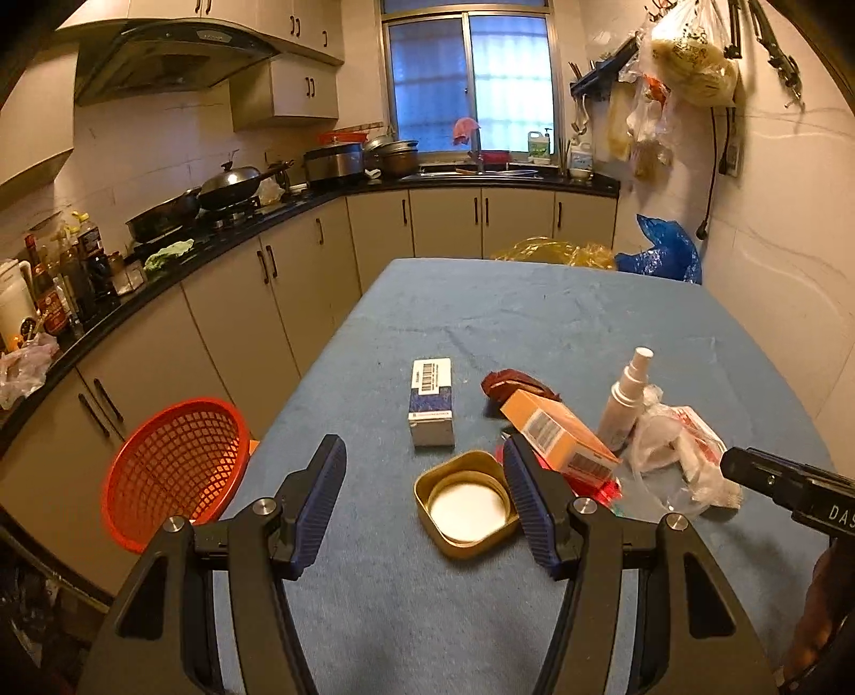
> If you cut the photo in half but wanted to keep the orange carton at <571, 449>, which half would you throw away, right or left?
left
> To move the orange carton at <571, 449> farther from the frame's centre, would a left or right pan of the camera help?
left
